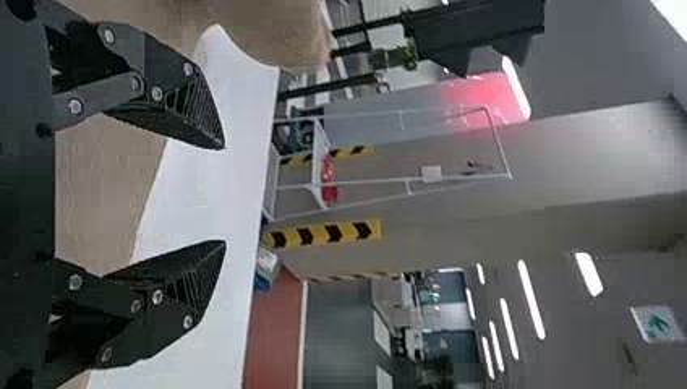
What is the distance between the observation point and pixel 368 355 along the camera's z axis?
542.6 centimetres

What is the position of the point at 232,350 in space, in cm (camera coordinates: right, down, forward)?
(-14.5, 19.8, 43.8)

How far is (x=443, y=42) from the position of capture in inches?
79.39

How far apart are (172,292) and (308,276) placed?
279.5 centimetres

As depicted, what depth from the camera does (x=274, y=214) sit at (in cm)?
242.5

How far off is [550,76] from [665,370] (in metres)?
3.029

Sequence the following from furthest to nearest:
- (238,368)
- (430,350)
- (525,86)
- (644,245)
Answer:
(430,350) > (525,86) > (644,245) > (238,368)

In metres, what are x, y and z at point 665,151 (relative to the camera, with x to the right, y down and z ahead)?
(1.827, -0.239, 2.014)

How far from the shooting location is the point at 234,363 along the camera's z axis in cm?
43.7

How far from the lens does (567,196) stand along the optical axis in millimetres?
2011

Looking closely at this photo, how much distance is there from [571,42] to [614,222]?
2.177 meters

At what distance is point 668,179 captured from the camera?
192.9 cm

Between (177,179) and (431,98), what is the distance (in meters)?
2.609

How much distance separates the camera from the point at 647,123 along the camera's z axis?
213.0 centimetres

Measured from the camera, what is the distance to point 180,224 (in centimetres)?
37.8

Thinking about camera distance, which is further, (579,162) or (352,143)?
(352,143)

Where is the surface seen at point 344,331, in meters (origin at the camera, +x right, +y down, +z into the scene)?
(-0.053, 1.685, 4.272)

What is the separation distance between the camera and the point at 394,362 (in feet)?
26.540

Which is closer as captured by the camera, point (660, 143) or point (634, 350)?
point (660, 143)

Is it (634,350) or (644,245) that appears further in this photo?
(634,350)

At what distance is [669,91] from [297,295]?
2972mm

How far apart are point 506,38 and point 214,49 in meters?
1.944

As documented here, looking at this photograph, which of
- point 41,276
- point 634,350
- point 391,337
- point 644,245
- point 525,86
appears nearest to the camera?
point 41,276
